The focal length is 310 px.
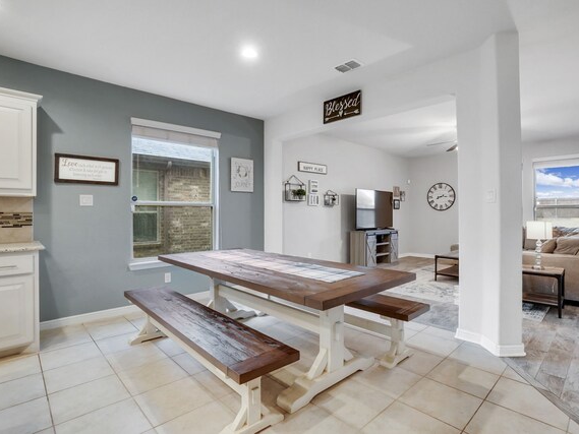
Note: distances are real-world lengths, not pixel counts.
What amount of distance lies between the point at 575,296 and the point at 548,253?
54 centimetres

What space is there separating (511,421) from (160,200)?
12.4 feet

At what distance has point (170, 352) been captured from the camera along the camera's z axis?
255 cm

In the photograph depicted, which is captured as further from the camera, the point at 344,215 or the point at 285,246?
the point at 344,215

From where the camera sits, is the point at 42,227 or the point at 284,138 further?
the point at 284,138

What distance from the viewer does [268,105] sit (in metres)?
4.06

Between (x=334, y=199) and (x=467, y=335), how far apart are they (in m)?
3.57

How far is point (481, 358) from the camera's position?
232 centimetres

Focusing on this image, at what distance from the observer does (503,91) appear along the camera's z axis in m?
2.34

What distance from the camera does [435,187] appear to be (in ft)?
24.5

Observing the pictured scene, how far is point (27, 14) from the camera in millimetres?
2305

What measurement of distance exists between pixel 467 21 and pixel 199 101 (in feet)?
9.67

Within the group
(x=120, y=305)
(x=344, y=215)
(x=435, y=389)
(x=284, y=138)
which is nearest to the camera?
(x=435, y=389)

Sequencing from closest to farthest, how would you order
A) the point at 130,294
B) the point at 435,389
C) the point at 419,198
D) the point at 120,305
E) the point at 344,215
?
the point at 435,389
the point at 130,294
the point at 120,305
the point at 344,215
the point at 419,198

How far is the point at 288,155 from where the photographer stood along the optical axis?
5.10 m

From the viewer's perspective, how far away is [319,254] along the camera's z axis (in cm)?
562

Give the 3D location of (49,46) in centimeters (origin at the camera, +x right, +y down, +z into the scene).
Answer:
(-200, -143, 272)

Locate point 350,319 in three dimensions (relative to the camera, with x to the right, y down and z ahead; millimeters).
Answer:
(493, 820, 2494)

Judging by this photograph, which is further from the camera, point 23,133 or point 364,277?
point 23,133

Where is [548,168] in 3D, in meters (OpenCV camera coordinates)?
(5.05, -0.95, 5.89)

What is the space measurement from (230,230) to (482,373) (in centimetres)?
321

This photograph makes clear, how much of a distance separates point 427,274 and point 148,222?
448cm

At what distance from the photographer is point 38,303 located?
8.58ft
